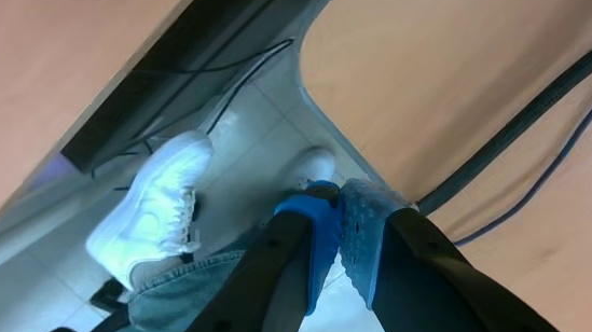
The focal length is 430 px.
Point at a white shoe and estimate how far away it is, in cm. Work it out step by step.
Position in the image: (146, 227)
Edge pixels: (117, 277), (213, 150)
Size in the image = sqrt((213 - 117)^2 + (277 - 150)^2) = 159 px
Real size ≈ 24.6 cm
Depth = focal length * real size / size in the image = 430 * 24.6 / 159 = 66.5 cm
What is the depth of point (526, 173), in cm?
35.9
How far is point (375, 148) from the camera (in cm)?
36.5
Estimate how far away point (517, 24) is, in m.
0.324
